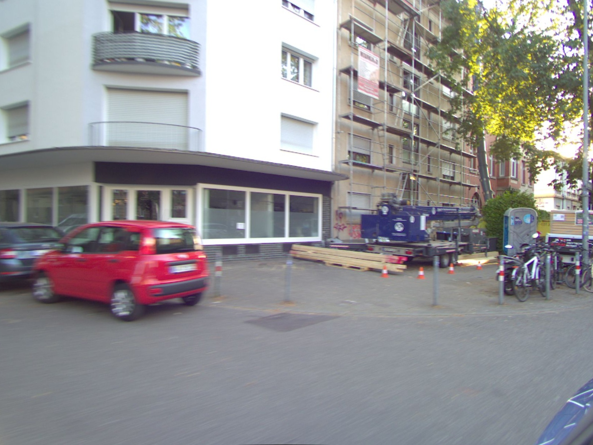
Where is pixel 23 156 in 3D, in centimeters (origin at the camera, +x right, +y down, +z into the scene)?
(-851, -198, 1117)

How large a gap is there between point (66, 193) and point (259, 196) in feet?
26.4

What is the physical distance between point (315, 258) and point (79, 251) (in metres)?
8.79

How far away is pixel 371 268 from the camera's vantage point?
12.0 m

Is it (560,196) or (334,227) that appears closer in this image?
(334,227)

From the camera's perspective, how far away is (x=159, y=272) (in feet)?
18.6

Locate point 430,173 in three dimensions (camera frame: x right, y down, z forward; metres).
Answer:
(7.65, -2.67, 21.18)

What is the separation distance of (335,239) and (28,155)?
11.2m

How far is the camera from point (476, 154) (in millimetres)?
25748

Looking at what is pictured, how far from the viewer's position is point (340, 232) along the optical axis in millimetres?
17236

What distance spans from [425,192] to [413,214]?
39.1 ft

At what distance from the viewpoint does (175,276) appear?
5.90 meters

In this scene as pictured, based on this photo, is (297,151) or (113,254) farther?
(297,151)

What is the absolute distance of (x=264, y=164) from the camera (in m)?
12.5

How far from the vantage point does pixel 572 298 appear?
845cm

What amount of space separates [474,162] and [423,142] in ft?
26.9

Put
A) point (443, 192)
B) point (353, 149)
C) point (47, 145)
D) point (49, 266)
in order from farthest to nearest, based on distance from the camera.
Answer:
point (443, 192), point (353, 149), point (47, 145), point (49, 266)

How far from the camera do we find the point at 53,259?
6.58m

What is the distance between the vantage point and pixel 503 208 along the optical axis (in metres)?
19.4

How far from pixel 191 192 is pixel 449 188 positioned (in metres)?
18.6

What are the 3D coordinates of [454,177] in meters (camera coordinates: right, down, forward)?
(10.92, -3.00, 25.73)

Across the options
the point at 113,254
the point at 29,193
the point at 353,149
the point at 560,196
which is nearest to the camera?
the point at 113,254
